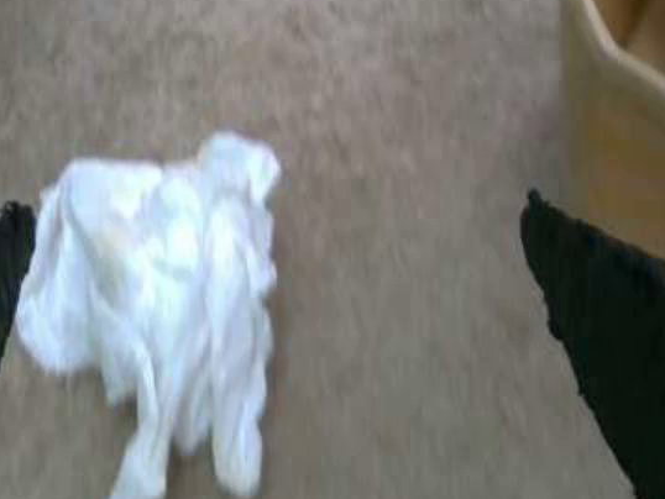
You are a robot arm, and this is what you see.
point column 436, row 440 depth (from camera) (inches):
7
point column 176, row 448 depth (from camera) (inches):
7
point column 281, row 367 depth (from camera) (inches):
7
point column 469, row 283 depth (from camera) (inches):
7
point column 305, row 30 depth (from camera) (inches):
9
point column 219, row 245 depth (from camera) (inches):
7
